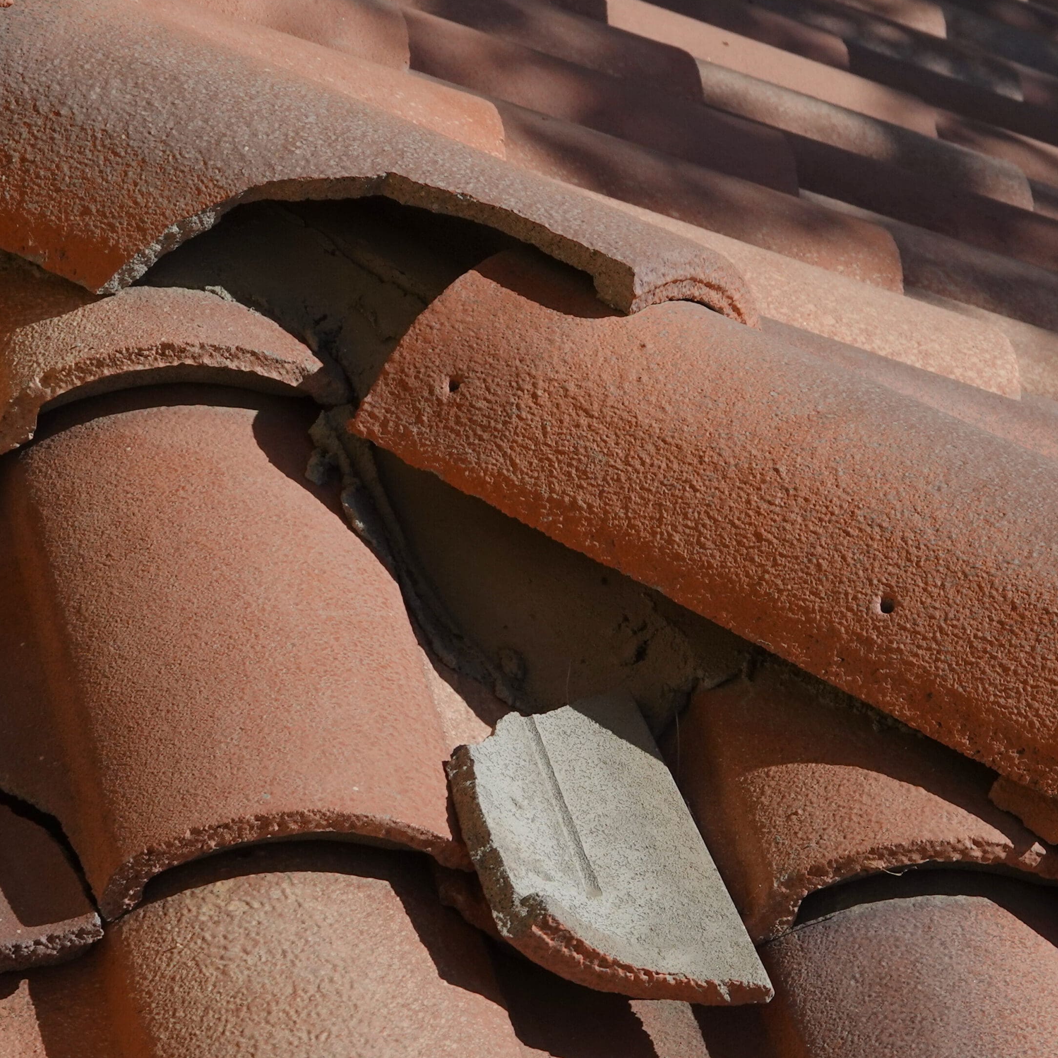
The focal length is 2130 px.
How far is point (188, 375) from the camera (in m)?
1.076
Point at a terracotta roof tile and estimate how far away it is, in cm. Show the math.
Location: (867, 315)
Endpoints: (623, 206), (1017, 375)
Apparent size = √((1017 − 623)² + (375 − 206)²) = 429 px
True size ≈ 27.3 cm
Depth = focal length × true size / apparent size = 2130 × 27.3 / 429 = 135.5 cm
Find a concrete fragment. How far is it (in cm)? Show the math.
Location: (600, 857)
Endpoints: (498, 722), (720, 1002)
Apparent size = √((720 − 498)² + (1002 − 722)²) = 357 px
True size ≈ 16.3 cm
Depth = focal length × true size / apparent size = 2130 × 16.3 / 357 = 97.3 cm
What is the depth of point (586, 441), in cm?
103.6
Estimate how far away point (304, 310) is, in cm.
112.0
